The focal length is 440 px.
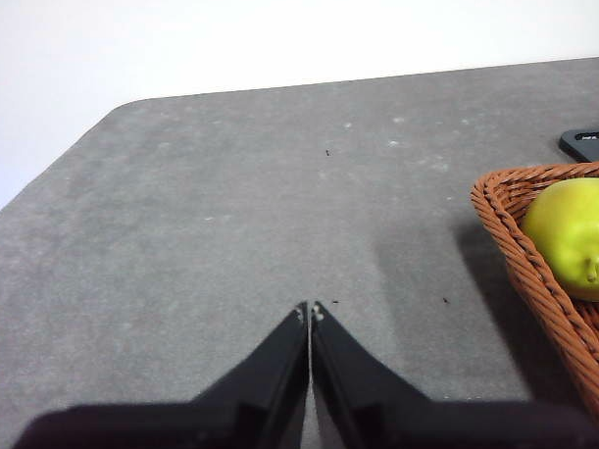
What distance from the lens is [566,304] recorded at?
197 mm

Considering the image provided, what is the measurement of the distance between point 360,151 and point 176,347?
311 millimetres

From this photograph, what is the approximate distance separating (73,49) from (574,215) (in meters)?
0.739

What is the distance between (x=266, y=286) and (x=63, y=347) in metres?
0.139

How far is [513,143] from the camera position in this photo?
48.6 centimetres

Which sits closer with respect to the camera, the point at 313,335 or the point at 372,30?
the point at 313,335

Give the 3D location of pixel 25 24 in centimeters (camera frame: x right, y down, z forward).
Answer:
(-41.4, -30.4, 68.5)

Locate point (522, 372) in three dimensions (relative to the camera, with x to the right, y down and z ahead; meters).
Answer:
(0.123, 0.082, 0.245)

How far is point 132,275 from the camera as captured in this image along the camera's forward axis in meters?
0.354

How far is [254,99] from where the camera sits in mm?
708

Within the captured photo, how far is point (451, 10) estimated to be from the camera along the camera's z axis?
2.251 feet

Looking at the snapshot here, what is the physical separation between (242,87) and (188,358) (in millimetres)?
564

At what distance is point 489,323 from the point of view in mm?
277

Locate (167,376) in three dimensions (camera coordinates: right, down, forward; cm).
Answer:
(-7.9, 9.1, 26.8)

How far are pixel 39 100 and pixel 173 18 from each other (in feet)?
0.878

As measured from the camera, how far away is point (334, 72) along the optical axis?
73.7 cm

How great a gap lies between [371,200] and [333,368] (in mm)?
334

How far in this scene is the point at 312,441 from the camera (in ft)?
0.740

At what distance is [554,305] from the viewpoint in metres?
0.198

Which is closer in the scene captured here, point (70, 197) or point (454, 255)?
point (454, 255)

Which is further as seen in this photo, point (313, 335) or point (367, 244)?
point (367, 244)

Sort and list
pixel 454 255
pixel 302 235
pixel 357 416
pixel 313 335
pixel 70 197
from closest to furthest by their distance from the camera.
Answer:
pixel 357 416
pixel 313 335
pixel 454 255
pixel 302 235
pixel 70 197

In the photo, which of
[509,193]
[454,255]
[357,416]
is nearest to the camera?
[357,416]
